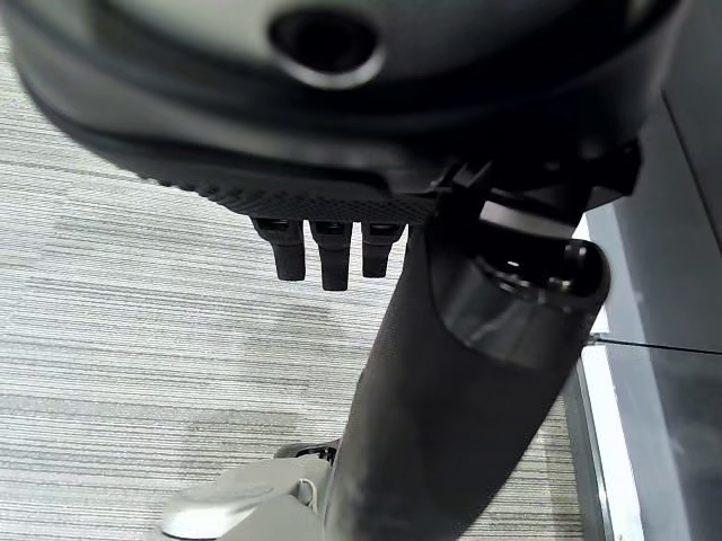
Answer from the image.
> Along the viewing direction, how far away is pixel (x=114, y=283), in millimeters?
582
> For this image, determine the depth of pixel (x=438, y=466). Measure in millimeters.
101
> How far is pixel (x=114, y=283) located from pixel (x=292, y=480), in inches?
19.9
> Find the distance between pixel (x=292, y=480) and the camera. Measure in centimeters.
27.9
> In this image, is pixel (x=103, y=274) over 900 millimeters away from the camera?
No.
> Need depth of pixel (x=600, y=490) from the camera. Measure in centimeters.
54.4
